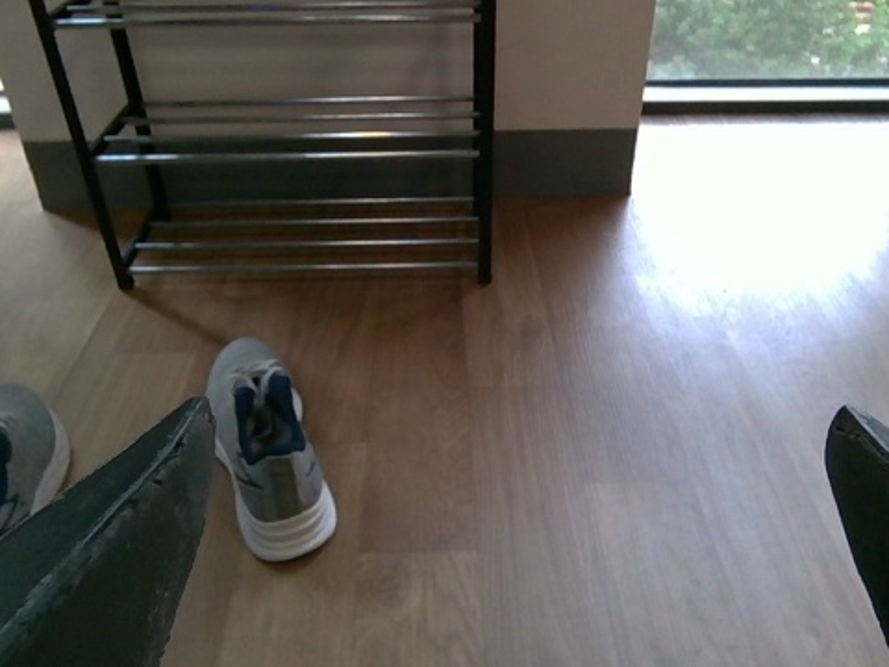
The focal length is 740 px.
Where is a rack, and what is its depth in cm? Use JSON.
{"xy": [397, 230], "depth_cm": 109.8}
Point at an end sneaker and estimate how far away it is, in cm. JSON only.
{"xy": [286, 510], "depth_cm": 60.4}
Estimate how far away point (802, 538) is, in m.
0.667
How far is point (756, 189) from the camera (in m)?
1.214
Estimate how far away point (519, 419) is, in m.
0.787
